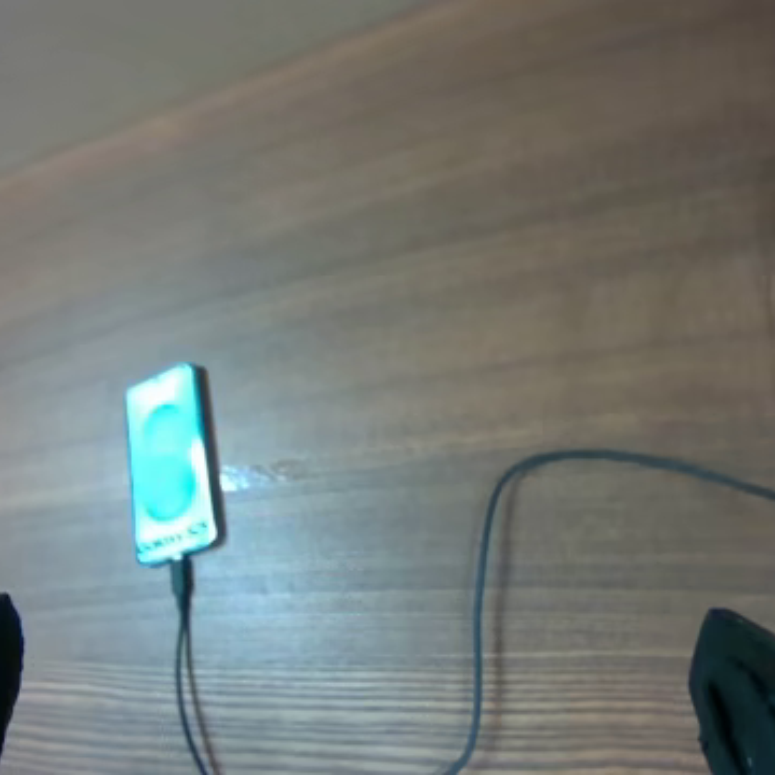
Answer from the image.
Robot, how far are your fingertips from the phone?
Answer:
44.9 cm
